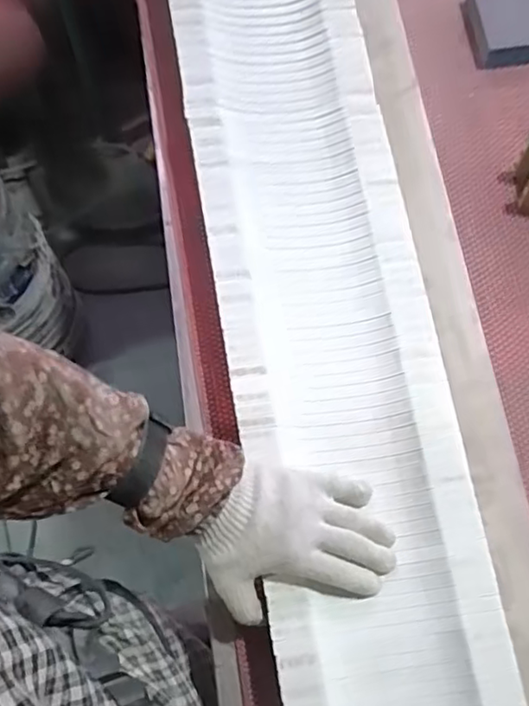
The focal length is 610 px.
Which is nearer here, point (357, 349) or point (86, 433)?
point (86, 433)

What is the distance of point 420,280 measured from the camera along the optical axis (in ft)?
1.937

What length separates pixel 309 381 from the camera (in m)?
0.561

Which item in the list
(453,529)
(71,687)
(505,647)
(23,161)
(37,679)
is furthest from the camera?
(23,161)

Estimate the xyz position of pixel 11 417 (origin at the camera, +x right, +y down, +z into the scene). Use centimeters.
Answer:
(-13.7, 3.9, 34.0)

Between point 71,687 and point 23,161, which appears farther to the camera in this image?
point 23,161

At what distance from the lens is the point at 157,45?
29.28 inches

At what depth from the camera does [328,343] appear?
0.579m

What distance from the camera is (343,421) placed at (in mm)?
547

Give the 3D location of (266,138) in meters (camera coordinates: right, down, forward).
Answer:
(0.005, -0.197, 0.663)

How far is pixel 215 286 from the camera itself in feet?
1.941

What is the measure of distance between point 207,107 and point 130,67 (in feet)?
2.828

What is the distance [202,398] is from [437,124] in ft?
1.364

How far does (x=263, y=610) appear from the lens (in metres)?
0.470

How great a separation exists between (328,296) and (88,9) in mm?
1107

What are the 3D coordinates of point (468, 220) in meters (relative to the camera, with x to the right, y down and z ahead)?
(0.221, -0.133, 0.690)

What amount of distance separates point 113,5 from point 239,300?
1.092 meters

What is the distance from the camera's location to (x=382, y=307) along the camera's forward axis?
0.585m

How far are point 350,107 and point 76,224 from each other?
973mm

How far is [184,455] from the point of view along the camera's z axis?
44.3cm

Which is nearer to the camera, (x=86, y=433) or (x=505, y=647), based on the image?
(x=86, y=433)

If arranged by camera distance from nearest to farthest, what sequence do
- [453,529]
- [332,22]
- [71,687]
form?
1. [71,687]
2. [453,529]
3. [332,22]

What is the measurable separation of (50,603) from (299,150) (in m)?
0.481
